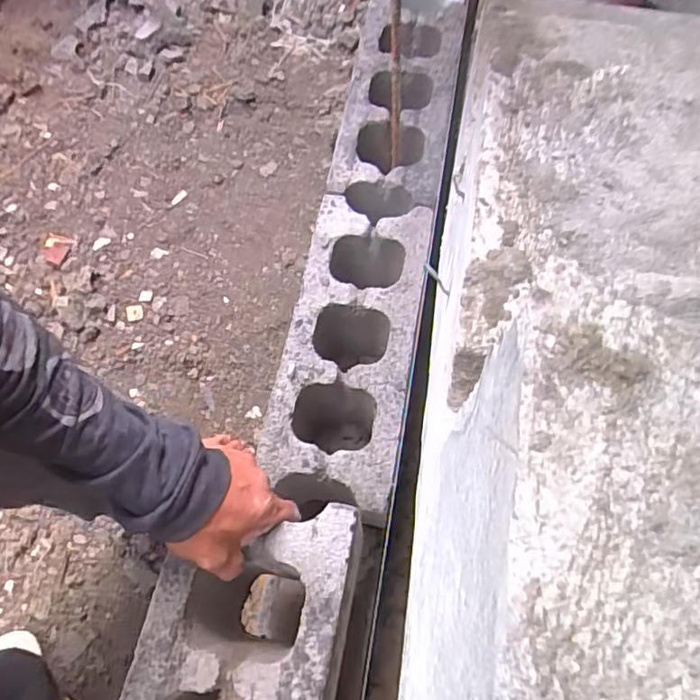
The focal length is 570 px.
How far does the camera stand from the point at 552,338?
0.405ft

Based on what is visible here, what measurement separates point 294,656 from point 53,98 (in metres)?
1.61

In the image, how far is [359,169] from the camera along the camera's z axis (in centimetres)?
80.7

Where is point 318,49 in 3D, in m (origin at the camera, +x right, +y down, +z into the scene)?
(-0.089, -0.859, 1.633)

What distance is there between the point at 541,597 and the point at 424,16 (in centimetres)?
103.2

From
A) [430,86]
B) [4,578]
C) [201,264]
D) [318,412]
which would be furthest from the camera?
[201,264]

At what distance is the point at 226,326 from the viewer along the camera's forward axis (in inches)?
46.86

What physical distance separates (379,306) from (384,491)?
22.9cm

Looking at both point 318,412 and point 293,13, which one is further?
point 293,13

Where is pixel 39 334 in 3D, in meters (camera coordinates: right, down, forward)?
(-0.214, -0.011, 0.394)

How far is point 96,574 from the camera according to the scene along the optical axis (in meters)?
0.99

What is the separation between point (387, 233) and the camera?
2.519 feet

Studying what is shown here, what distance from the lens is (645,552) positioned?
4.14 inches

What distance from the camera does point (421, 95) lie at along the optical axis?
2.886 ft

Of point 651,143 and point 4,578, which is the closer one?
point 651,143

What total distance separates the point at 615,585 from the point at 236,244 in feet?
4.13

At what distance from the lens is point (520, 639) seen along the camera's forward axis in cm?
9.8

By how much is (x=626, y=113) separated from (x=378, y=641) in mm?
838

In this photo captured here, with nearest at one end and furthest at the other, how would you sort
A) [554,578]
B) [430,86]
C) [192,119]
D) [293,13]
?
[554,578]
[430,86]
[192,119]
[293,13]

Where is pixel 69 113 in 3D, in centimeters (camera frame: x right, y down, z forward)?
(-74.6, -63.1, 152.3)

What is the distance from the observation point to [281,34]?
164.0 centimetres

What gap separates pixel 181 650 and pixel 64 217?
1151 millimetres

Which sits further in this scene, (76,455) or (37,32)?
(37,32)
